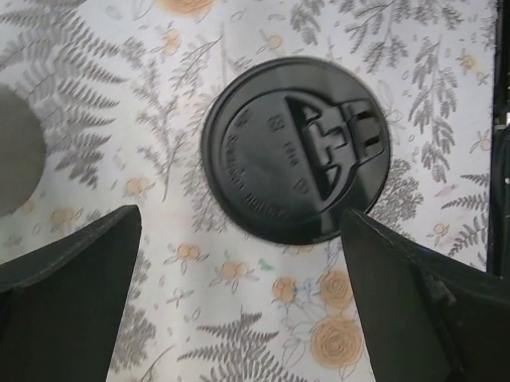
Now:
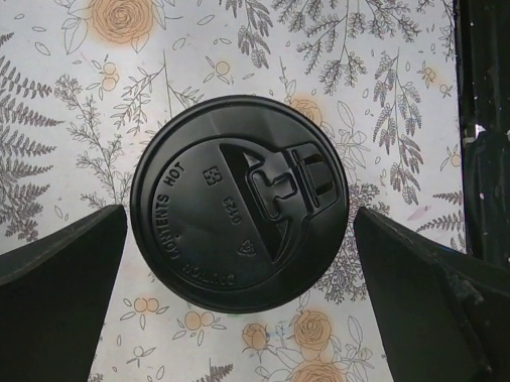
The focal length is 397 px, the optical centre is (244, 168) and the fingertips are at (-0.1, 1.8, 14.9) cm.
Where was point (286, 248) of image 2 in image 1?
[335, 190]
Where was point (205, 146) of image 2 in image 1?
[272, 97]
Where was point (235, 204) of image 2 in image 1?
[293, 149]
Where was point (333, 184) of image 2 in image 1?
[379, 138]
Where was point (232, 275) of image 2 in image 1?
[286, 209]
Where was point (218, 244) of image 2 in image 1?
[276, 181]
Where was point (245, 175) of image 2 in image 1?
[303, 126]
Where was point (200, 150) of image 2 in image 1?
[268, 100]
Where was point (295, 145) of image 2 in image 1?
[351, 101]
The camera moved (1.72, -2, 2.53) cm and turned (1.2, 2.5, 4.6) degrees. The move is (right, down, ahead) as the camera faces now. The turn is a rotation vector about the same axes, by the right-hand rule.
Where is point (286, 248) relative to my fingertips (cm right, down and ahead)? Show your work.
Match in image 1: (335, 190)
Lens distortion: small
With the camera's turn undone = (335, 190) rotated by (-1.2, -2.5, -4.6) degrees = (319, 191)
Shift in y = 191 - 248 = -57 px
Pixels from centre = 191 - 168 = 23 px
Depth = (focal length * move down - pixels from centre * move ahead) / shift = (397 * (-2) - 23 * 2.53) / (-57) = (-794 - 58.19) / (-57) = -852.19 / (-57) = 15.0 cm
Right of the camera = (x - centre x) * depth / focal length = (286 - 244) * 15.0 / 397 = 1.6 cm
Down from the camera = (y - centre y) * depth / focal length = (248 - 168) * 15.0 / 397 = 3.0 cm
Offset = (right, down, depth) - fingertips = (1.6, 3.0, 15.0) - (-0.1, 1.8, 14.9) = (1.7, 1.2, 0.1) cm
Would closing now pinch that exact spot? yes
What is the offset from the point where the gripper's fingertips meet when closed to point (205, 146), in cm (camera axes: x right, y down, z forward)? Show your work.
Match in image 1: (272, 97)
Lens distortion: small
With the camera's turn undone = (272, 97) rotated by (-1.2, -2.5, -4.6) degrees = (249, 104)
Shift in x = 249 - 205 = 44 px
Pixels from centre = 249 - 244 = 5 px
Depth = (focal length * move right - pixels from centre * move ahead) / shift = (397 * 1.72 - 5 * 2.53) / 44 = (682.84 - 12.65) / 44 = 670.19 / 44 = 15.2 cm
Right of the camera = (x - centre x) * depth / focal length = (205 - 244) * 15.2 / 397 = -1.5 cm
Down from the camera = (y - centre y) * depth / focal length = (146 - 168) * 15.2 / 397 = -0.8 cm
Offset = (right, down, depth) - fingertips = (-1.5, -0.8, 15.2) - (-0.1, 1.8, 14.9) = (-1.4, -2.6, 0.3) cm
Would closing now pinch that exact spot? no
